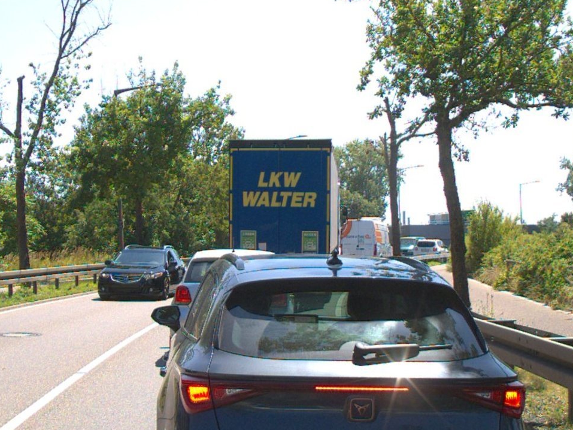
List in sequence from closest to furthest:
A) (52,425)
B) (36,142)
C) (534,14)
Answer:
(52,425)
(534,14)
(36,142)

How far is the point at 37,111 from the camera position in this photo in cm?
2702

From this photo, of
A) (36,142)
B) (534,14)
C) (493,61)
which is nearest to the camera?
(493,61)

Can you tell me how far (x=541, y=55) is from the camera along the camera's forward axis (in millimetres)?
14220

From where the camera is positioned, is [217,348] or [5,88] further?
[5,88]

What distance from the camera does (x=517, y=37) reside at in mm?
14948

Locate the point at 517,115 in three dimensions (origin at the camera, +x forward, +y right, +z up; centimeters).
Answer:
(1675, 387, 159)

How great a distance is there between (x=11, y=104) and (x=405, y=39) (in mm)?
14949

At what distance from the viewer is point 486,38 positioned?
1480 cm

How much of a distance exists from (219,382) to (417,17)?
11473 mm

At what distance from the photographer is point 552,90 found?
1471cm

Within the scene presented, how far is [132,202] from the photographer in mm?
42088

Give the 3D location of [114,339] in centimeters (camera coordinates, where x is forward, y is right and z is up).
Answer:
(1527, -276, -190)

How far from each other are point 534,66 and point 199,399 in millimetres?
11170

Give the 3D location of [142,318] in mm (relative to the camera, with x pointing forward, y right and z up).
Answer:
(19389, -2906, -2012)

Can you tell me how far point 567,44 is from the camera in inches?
668

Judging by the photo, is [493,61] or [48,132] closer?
[493,61]

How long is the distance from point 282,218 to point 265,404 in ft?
66.7

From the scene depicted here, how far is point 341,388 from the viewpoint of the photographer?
3.95 metres

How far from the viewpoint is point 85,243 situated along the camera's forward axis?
51.3 meters

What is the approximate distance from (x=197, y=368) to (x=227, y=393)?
294 mm

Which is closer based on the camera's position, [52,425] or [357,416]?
[357,416]

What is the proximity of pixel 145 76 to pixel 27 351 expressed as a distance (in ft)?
92.8
